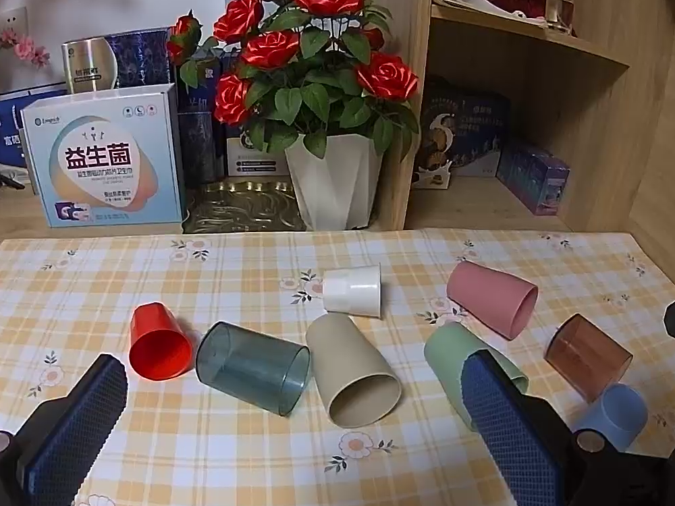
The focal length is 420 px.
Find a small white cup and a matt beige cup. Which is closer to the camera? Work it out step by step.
Small white cup: pixel (352, 291), depth ≈ 46.2 cm
Matt beige cup: pixel (352, 370), depth ≈ 34.0 cm
Compare the depths: 34.0 < 46.2
Closer: matt beige cup
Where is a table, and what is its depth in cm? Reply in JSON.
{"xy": [227, 496], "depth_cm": 29.6}
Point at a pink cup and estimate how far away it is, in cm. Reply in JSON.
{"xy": [492, 297], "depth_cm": 44.4}
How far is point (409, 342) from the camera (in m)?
0.454
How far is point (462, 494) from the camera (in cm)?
29.1
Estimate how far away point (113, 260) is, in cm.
57.9
